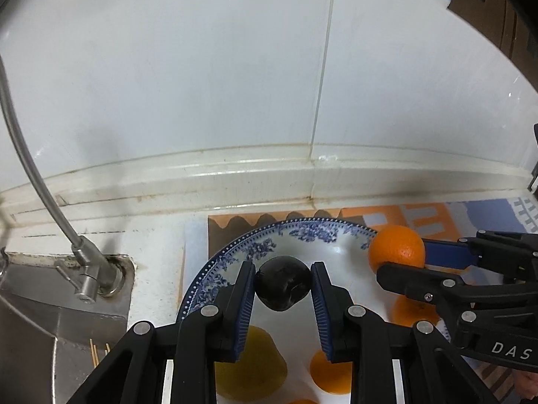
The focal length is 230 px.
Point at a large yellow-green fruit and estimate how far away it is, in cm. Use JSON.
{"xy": [259, 373], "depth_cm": 9.6}
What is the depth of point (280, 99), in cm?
18.4
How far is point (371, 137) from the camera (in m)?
0.228
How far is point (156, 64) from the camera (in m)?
0.137
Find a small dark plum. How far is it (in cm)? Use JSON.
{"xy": [284, 280], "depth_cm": 10.7}
